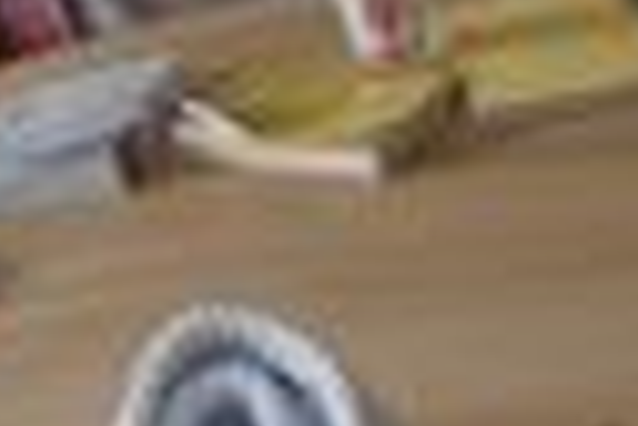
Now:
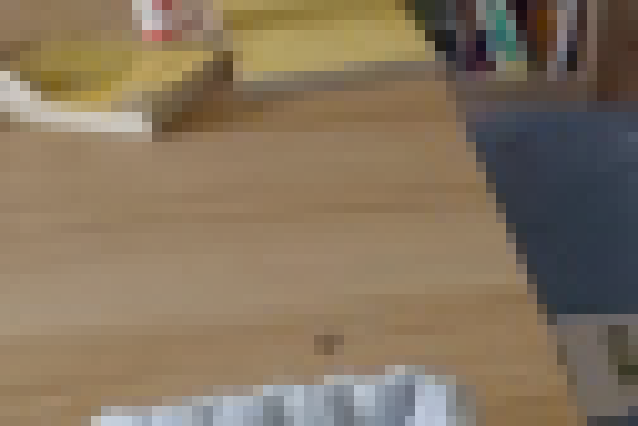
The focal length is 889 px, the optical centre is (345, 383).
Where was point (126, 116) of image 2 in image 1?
[350, 156]
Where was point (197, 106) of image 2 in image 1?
[430, 141]
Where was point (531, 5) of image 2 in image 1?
out of view
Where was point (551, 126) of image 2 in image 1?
out of view
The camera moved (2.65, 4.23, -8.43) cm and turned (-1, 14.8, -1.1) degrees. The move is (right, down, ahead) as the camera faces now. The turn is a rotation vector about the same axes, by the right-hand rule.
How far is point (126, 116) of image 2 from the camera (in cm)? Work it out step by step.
In image 1: (350, 156)
Lens distortion: too large to triangulate
Estimated depth ≈ 69.5 cm
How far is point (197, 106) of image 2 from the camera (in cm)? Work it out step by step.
In image 1: (430, 141)
Lens distortion: too large to triangulate
Estimated depth ≈ 73.8 cm
